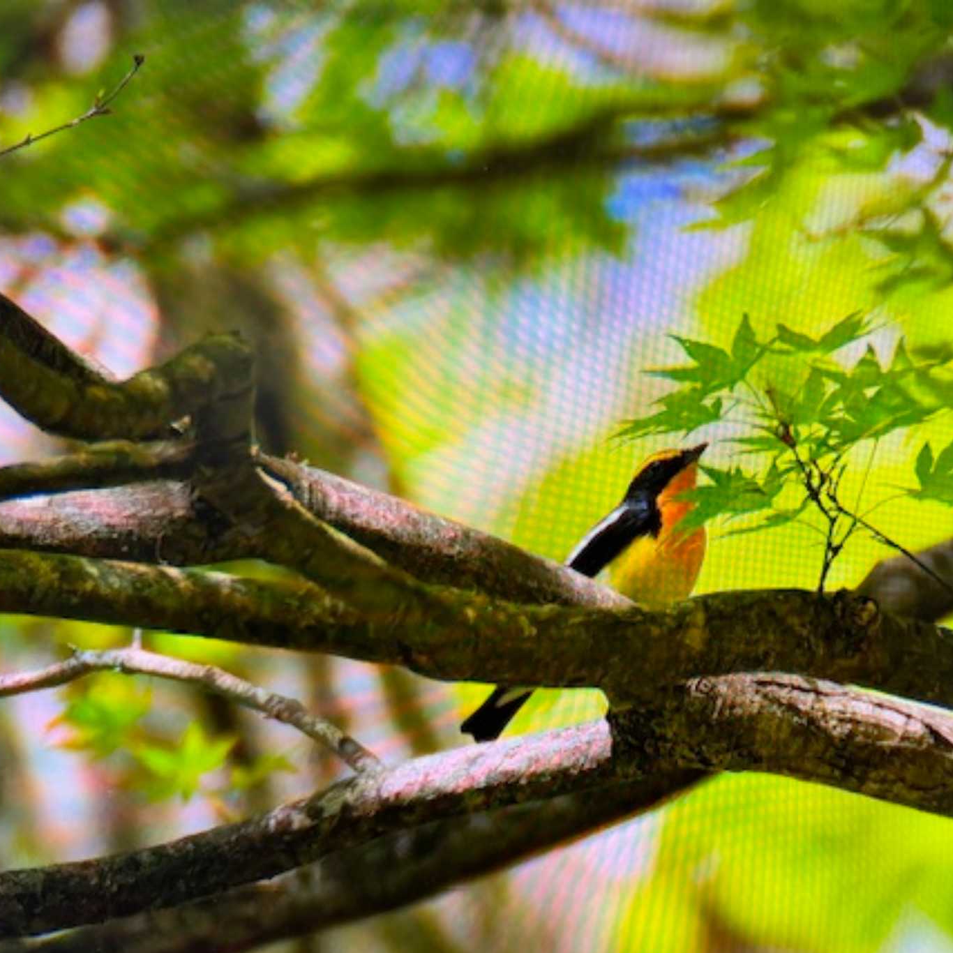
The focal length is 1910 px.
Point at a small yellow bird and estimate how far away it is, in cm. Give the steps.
Position in the image: (628, 560)
Edges: (480, 740), (705, 443)
Size in the image = sqrt((705 - 480)^2 + (740 - 443)^2) = 373 px
Real size: about 12.5 cm
Depth = focal length * real size / size in the image = 1910 * 12.5 / 373 = 64.0 cm
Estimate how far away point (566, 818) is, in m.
0.646
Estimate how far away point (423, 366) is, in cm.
62.4
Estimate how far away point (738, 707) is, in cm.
52.6
